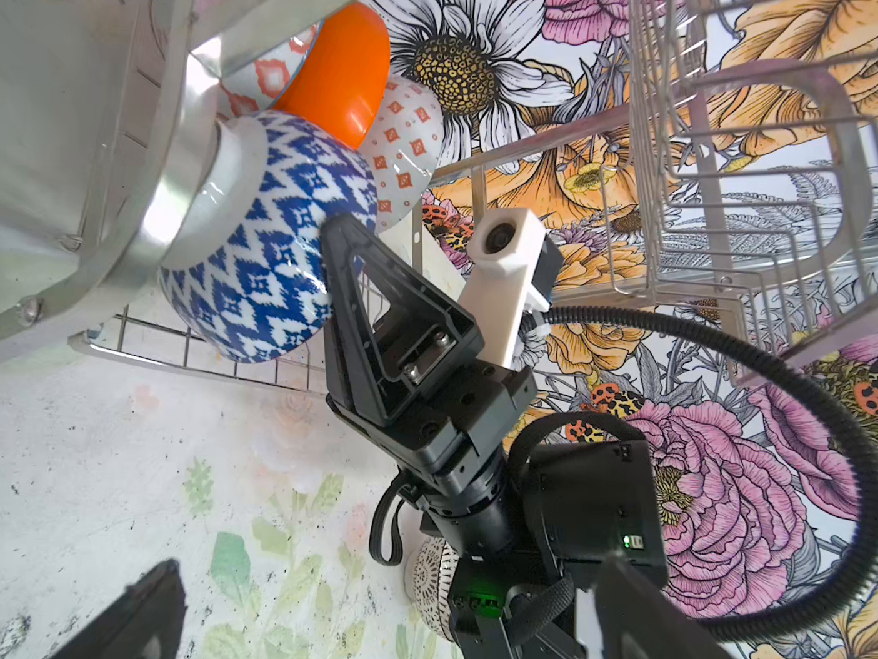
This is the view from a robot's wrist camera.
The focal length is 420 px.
[request] how much sideways and how much vertical for the gripper to target the glossy orange bowl at pixel (339, 69)
Give it in mm. Roughly is fine.
[reply] left by 26 and up by 112
[request] Report the depth value at the glossy orange bowl at pixel (339, 69). Give it in mm. Roughly is fine. Number only.
[reply] 237
